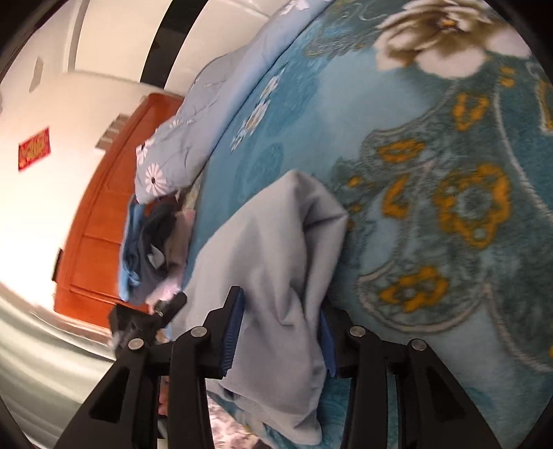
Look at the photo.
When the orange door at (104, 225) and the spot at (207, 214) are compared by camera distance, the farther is the orange door at (104, 225).
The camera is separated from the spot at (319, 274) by 10.7 cm.
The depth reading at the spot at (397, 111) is 9.8 cm.
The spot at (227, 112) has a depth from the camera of 55.4 cm.
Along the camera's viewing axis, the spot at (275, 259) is 11.1 cm out.
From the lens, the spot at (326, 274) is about 10.7 cm away.
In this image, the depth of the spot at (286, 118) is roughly 24.1 cm.
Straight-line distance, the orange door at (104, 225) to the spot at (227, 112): 83.2 cm.
